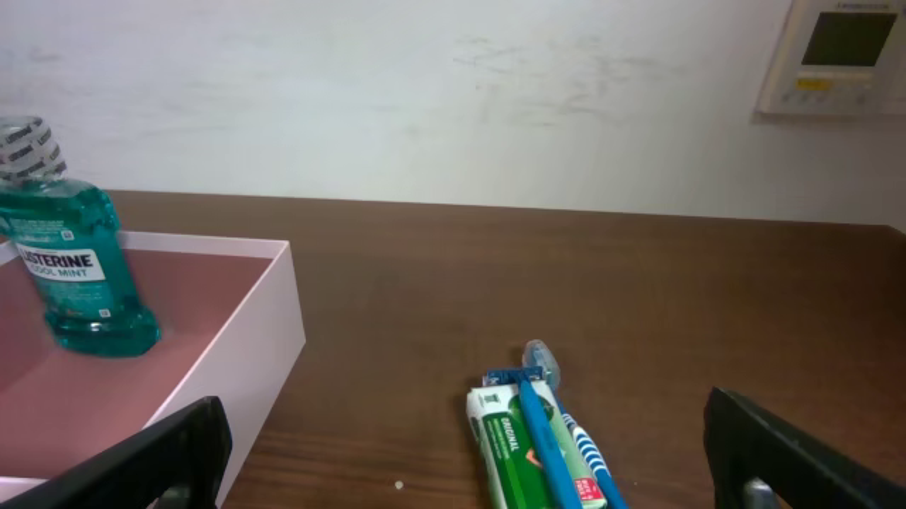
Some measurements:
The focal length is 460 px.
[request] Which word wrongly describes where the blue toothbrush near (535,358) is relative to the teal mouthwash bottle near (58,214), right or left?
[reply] Left.
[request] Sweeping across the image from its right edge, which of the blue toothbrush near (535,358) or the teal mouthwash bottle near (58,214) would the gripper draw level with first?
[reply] The blue toothbrush.
